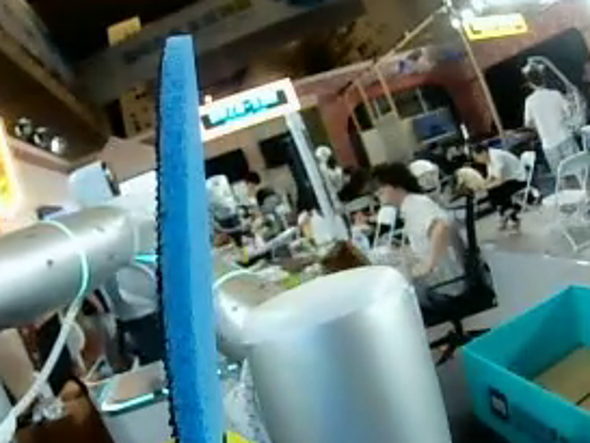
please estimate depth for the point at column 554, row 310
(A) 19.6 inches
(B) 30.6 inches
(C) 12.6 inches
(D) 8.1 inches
(B)
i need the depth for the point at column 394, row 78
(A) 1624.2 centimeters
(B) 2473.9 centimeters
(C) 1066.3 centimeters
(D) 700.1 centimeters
(D)
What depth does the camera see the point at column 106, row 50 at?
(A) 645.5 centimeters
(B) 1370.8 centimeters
(A)
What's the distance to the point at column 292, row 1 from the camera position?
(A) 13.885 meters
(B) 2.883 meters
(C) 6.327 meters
(C)
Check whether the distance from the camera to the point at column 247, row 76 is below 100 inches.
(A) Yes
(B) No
(B)
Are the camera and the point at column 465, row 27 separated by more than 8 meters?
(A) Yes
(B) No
(B)
